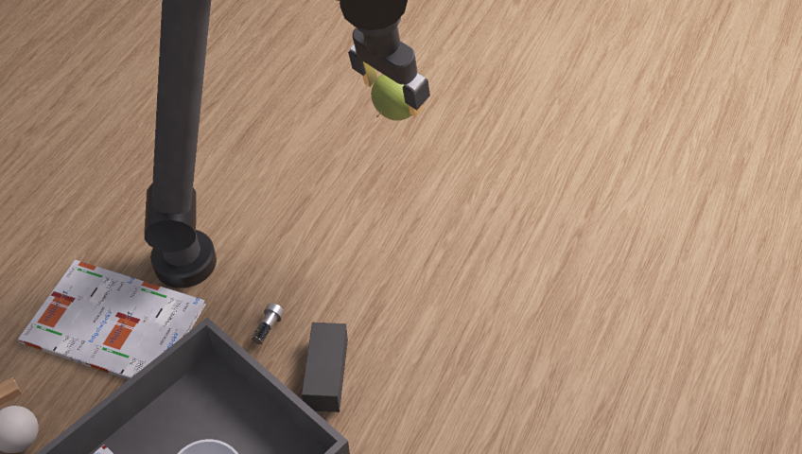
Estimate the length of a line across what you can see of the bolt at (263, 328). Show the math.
Real span ≈ 6.8 cm
Opposite edges: (254, 342), (278, 306)
Span in pixels = sqrt((278 - 254)^2 + (342 - 306)^2) = 43 px
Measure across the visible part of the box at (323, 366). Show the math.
Real span ≈ 5.6 cm
Opposite edges: (306, 364), (343, 369)
Span in pixels = sqrt((343 - 306)^2 + (369 - 364)^2) = 37 px
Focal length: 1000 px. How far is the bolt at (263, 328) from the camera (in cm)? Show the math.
Depth = focal length * real span / span in pixels = 1000 * 6.8 / 43 = 158.1 cm
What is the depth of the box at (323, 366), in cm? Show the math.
Depth = focal length * real span / span in pixels = 1000 * 5.6 / 37 = 151.4 cm
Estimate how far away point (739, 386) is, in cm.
149.6
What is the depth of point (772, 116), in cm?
185.1
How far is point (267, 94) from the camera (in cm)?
191.2
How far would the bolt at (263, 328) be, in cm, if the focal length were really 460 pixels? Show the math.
Depth = focal length * real span / span in pixels = 460 * 6.8 / 43 = 72.7 cm
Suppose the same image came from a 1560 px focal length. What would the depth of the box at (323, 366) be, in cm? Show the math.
Depth = focal length * real span / span in pixels = 1560 * 5.6 / 37 = 236.1 cm
